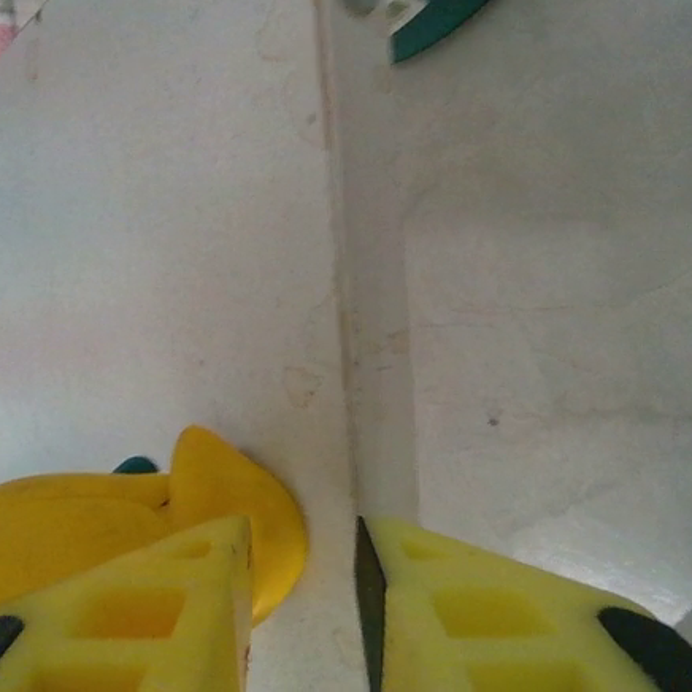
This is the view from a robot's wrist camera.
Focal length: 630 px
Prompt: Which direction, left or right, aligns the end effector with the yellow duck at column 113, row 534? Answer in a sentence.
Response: From the hand's current position, the yellow duck at column 113, row 534 is to the left.

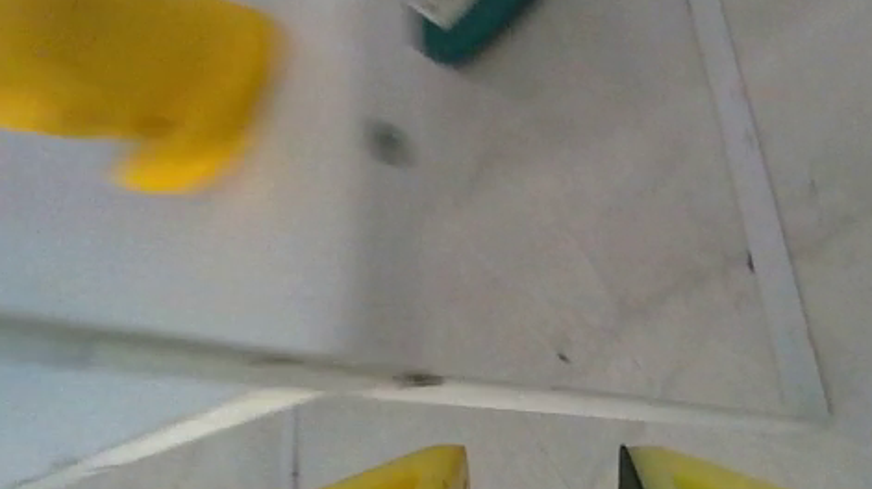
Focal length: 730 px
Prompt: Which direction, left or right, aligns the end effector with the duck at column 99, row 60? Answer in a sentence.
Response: From the hand's current position, the duck at column 99, row 60 is to the left.

